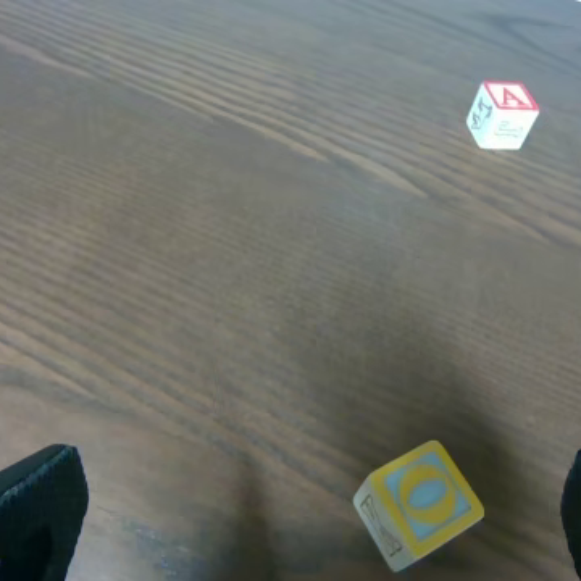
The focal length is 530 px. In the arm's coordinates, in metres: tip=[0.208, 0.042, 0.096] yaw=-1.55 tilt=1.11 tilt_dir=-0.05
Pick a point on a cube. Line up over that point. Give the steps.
Cube: pixel (418, 505)
Spot straight below the gripper: (271, 575)
Error right in the image ≈ 0.044 m
Error up in the image ≈ 0.017 m
Image right, in the arm's axes = (cos(yaw), sin(yaw)) = (cos(-1.55), sin(-1.55)) = (0.021, -1.000)
Image up, in the arm's axes = (-sin(yaw), cos(yaw)) = (1.000, 0.021)
Move = error right * image right + error up * image up = 0.044 * (0.021, -1.000) + 0.017 * (1.000, 0.021) = (0.018, -0.044) m
Goal = tip + move = (0.208, 0.042) + (0.018, -0.044) = (0.226, -0.002) m
Length of the move = sqrt(0.018^2 + (-0.044)^2) = 0.048 m
Already lined up (within 0.02 m)? 0.048 >= 0.02, so no
